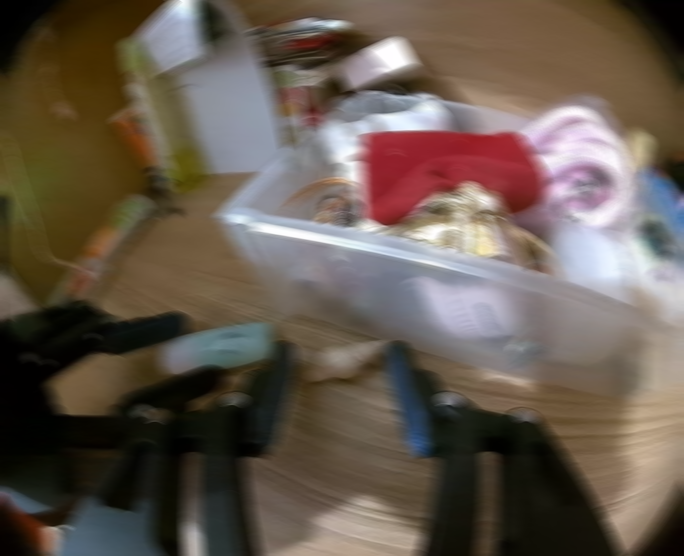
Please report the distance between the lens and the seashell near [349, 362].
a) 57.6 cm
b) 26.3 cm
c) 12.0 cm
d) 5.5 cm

c

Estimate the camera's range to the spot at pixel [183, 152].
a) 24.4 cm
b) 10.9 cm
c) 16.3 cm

a

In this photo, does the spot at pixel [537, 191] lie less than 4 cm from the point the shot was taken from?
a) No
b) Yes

a

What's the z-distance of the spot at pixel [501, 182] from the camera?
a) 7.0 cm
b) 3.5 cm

a

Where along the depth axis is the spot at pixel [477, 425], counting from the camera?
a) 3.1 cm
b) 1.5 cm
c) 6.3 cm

c

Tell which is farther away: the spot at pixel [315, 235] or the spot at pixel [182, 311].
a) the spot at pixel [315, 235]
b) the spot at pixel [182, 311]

b

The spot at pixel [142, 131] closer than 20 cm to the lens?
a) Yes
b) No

b

